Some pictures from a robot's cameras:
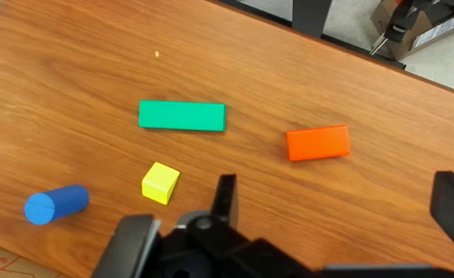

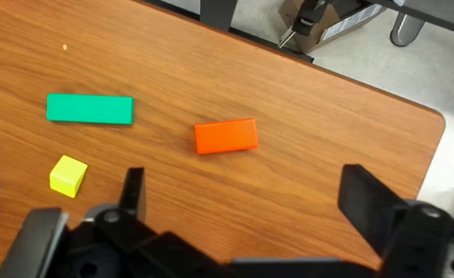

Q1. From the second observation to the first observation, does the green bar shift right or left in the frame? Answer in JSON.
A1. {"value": "right"}

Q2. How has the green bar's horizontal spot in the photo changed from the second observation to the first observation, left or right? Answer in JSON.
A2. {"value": "right"}

